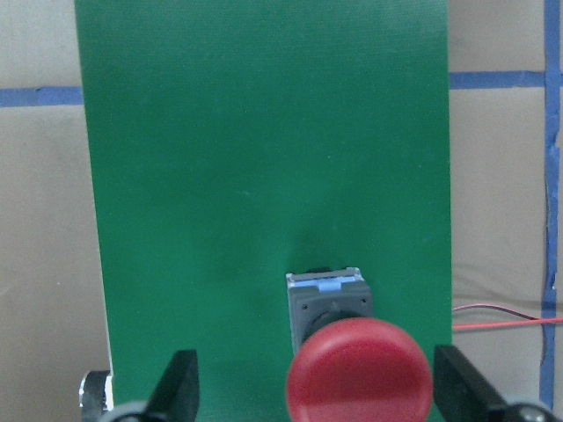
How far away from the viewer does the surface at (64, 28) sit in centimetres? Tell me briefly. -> The scene depth at the surface at (64, 28) is 22.6 centimetres.
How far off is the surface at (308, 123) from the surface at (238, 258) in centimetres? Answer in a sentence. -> The segment joining the surface at (238, 258) and the surface at (308, 123) has a length of 6.4 centimetres.
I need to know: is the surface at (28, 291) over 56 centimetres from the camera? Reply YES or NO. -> NO
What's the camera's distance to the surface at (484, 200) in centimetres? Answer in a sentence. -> From the look of it, the surface at (484, 200) is 25.3 centimetres from the camera.
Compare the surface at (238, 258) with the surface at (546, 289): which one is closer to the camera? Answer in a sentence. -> Of the surface at (238, 258) and the surface at (546, 289), the lower depth value goes to the surface at (238, 258).
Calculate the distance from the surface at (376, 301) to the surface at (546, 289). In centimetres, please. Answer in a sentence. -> As the crow flies, the surface at (376, 301) to the surface at (546, 289) is 15.3 centimetres.
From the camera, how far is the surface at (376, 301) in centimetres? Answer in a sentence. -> Relative to the camera, the surface at (376, 301) sits at a depth of 17.9 centimetres.
